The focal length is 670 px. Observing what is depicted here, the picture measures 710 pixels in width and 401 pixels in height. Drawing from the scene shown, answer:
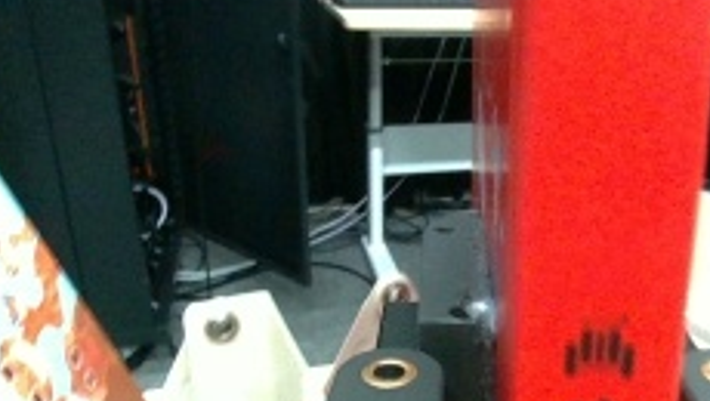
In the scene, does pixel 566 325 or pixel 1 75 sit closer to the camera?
pixel 566 325

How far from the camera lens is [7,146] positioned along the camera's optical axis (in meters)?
1.342

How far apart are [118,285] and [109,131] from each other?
334 mm

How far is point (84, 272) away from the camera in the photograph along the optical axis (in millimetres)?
1473

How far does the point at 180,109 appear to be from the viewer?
1845 millimetres

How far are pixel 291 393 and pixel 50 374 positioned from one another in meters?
0.067

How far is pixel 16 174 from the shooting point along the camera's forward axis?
4.470ft

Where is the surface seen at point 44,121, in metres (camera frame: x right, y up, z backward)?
(-0.567, 0.145, -1.354)

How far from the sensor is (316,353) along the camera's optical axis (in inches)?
62.37

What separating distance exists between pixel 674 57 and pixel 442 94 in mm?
2170

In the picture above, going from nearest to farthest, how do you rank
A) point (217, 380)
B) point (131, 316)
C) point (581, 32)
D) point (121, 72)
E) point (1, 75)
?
point (581, 32)
point (217, 380)
point (1, 75)
point (131, 316)
point (121, 72)

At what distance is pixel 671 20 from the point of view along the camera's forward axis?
0.144 ft

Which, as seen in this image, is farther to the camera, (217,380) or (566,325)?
(217,380)

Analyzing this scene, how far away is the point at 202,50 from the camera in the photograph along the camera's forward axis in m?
1.708

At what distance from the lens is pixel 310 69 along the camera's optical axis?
1.992 meters

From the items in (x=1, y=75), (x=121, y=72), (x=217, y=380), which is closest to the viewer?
(x=217, y=380)

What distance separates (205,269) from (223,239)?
14.2 cm

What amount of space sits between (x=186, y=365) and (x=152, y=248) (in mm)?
1629

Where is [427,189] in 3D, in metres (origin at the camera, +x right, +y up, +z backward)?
(0.271, 0.038, -2.431)

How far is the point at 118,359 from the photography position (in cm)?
19.7

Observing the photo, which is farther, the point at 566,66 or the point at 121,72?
the point at 121,72

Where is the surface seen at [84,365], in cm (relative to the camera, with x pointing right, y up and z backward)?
(-6.7, -4.2, -17.9)
